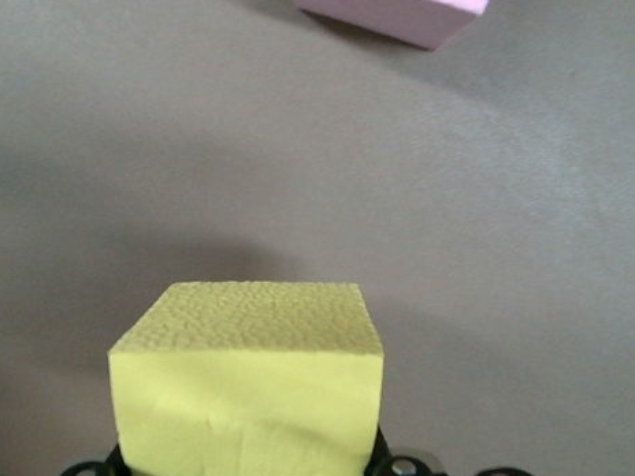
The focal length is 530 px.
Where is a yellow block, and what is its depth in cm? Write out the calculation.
Position in the image: (245, 385)
Edges: (115, 415), (378, 415)
Size in pixels = 378 - 115 = 263 px
True size: about 5.7 cm
Distance = focal length * true size / size in pixels = 530 * 5.7 / 263 = 11.5 cm
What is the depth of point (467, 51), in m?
0.214
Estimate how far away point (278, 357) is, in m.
0.109
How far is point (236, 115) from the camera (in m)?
0.217
